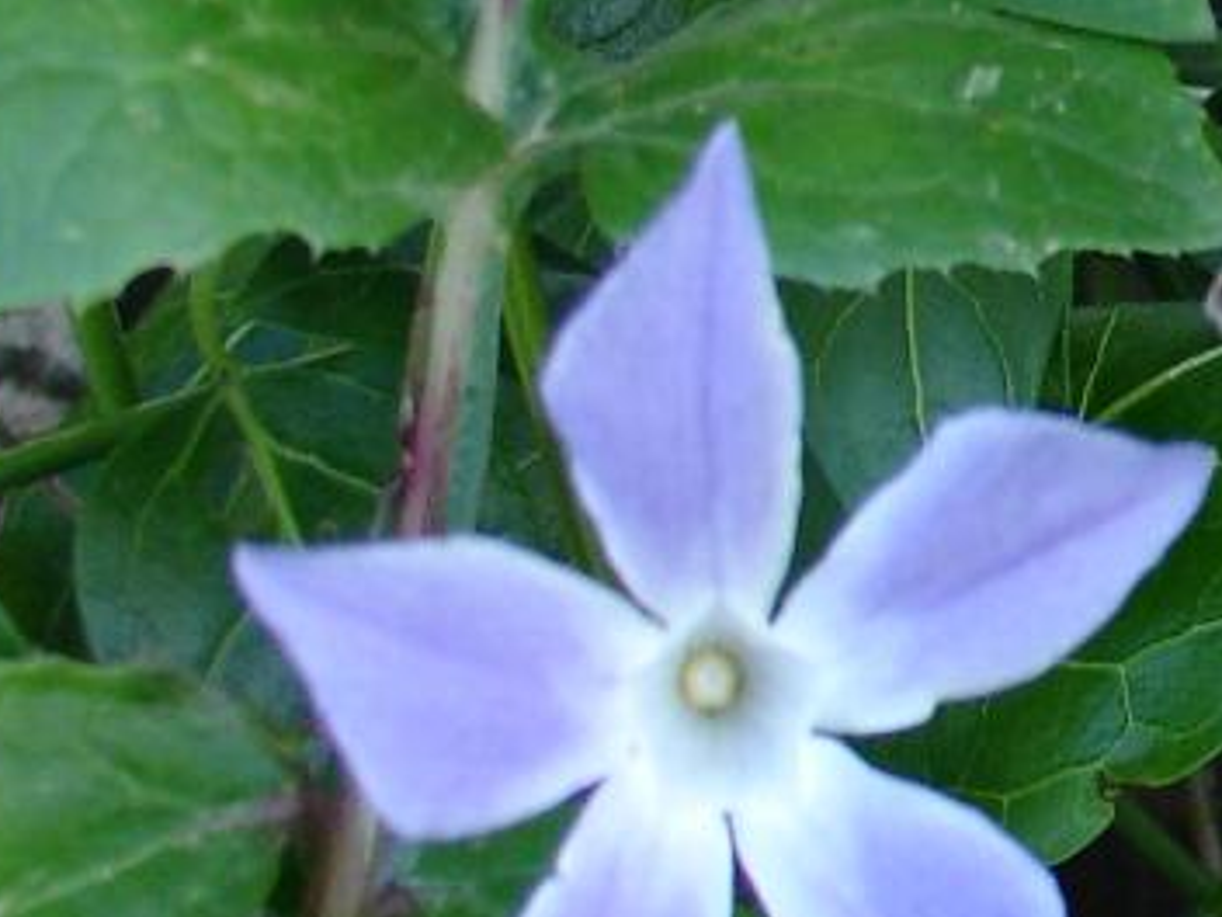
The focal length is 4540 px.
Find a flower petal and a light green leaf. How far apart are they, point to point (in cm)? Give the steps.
Flower petal: at (689, 401), depth ≈ 18.3 cm
Light green leaf: at (911, 133), depth ≈ 19.7 cm
Gap across the image ≈ 1.5 cm
Depth gap = 19.7 - 18.3 = 1.4 cm
Total distance = √(gap across the image² + depth gap²) = √(1.5² + 1.4²) = 2.1 cm
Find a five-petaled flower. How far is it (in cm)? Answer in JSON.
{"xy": [727, 731], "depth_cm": 19.5}
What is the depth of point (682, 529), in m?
0.189
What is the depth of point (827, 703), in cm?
19.4
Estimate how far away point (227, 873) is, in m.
0.192
